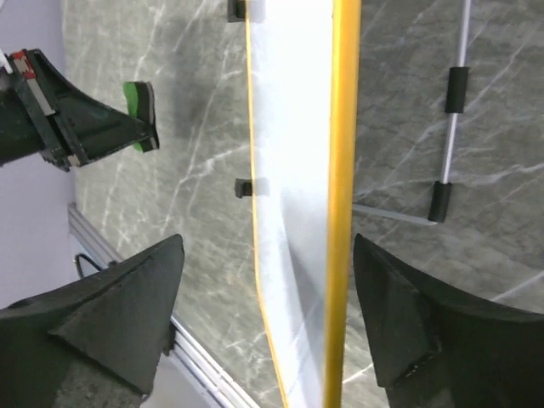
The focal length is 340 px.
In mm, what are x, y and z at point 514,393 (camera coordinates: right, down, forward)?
(37, 30, 52)

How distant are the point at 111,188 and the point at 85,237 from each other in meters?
0.198

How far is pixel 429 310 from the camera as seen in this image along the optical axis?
0.074 meters

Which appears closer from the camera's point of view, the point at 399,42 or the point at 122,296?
the point at 122,296

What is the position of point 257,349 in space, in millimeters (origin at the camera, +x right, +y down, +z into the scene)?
(-24, 173, 391)

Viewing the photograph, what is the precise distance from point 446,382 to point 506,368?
1.7cm

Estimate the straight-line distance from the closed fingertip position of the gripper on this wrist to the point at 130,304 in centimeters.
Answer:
6.5

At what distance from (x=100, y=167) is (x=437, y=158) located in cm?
53.1

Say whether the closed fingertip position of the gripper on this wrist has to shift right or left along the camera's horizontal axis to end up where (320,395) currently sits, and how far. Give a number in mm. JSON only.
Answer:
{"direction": "right", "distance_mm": 20}

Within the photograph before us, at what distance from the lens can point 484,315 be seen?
6.3 centimetres

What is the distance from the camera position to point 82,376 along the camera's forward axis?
75 millimetres

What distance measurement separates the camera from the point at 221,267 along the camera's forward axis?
1.313 ft

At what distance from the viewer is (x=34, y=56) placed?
0.875 ft

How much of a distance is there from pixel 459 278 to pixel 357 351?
0.120 meters

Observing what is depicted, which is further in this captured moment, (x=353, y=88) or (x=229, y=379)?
(x=229, y=379)

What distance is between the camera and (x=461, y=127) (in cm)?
20.3

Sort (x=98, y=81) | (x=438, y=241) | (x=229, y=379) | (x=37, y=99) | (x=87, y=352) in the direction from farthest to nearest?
(x=98, y=81)
(x=229, y=379)
(x=37, y=99)
(x=438, y=241)
(x=87, y=352)

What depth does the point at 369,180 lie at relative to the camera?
251 millimetres

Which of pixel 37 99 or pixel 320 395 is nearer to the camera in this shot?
pixel 320 395

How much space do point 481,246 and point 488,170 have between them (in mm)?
49

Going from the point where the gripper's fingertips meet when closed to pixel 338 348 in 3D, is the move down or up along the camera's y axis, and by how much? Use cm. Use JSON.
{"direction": "down", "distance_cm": 2.7}

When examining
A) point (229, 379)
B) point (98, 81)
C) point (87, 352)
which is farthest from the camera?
point (98, 81)

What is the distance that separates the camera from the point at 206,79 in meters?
0.340

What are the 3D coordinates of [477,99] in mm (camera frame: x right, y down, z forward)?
(117, -61, 194)

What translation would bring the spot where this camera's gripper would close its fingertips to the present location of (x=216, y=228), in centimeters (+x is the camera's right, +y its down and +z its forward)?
(-6.7, 1.2, 23.9)

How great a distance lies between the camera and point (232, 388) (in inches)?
17.63

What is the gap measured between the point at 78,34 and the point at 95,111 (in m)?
0.289
